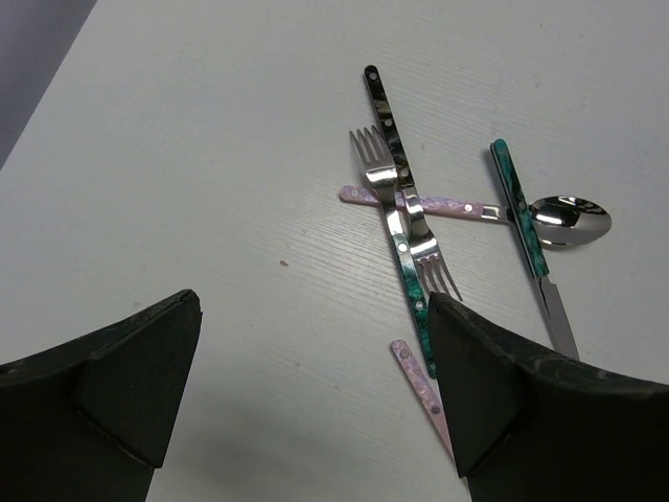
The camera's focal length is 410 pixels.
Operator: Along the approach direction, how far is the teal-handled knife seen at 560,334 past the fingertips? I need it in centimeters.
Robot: 7.2 cm
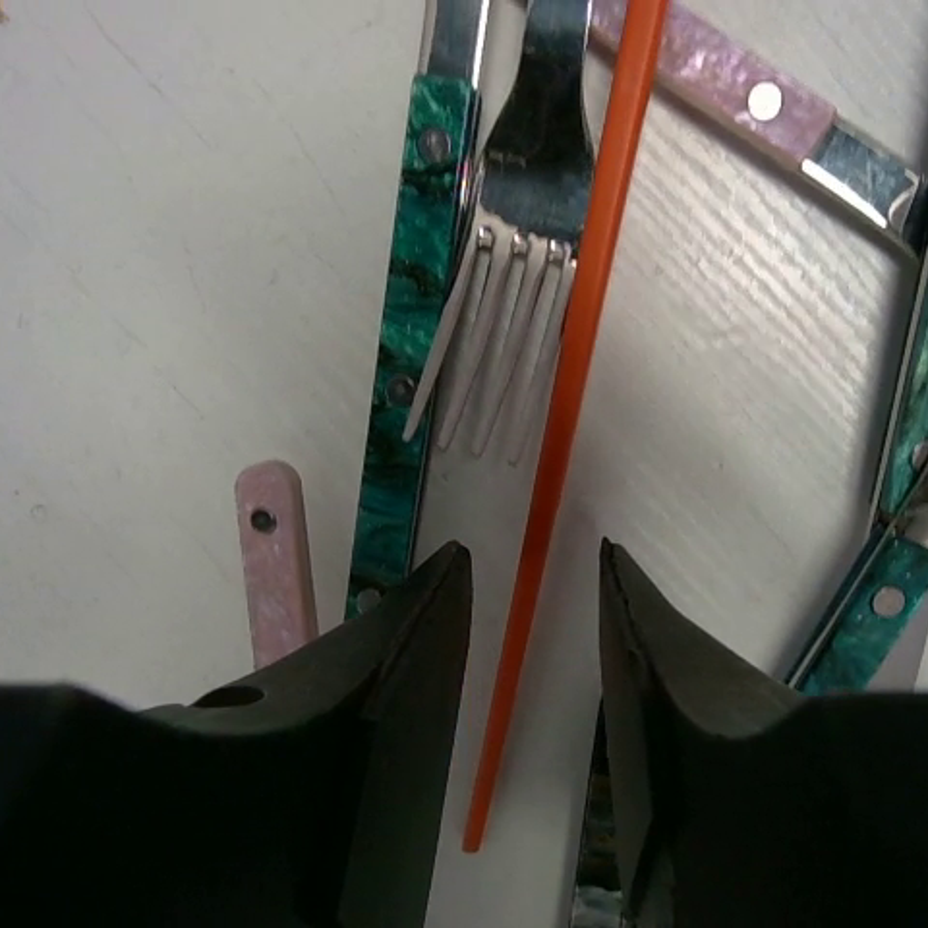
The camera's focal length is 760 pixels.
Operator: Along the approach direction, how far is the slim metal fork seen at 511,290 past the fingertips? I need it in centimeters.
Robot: 4.3 cm
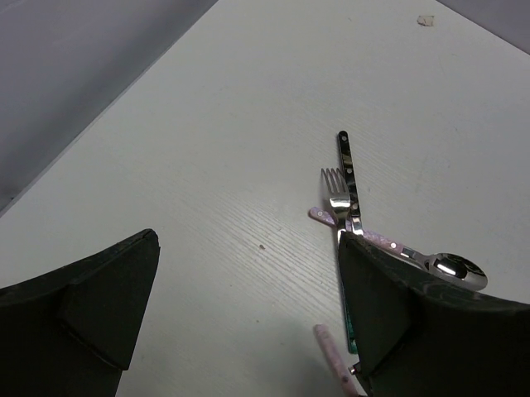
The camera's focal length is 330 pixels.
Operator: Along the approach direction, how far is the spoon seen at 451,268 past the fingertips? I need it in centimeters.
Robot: 9.0 cm
